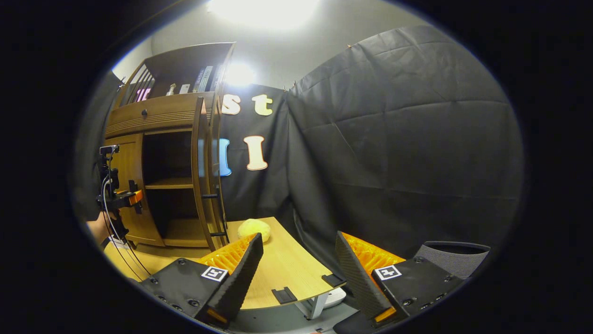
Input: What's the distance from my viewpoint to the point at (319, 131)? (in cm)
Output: The depth is 92.2 centimetres.
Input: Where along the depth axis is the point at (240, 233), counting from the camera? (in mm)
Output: The depth is 665 millimetres.
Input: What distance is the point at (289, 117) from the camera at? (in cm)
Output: Roughly 141.1 centimetres.
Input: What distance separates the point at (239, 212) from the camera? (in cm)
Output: Depth: 119.7 centimetres.
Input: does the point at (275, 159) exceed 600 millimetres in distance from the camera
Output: yes
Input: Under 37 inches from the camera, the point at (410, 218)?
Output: yes
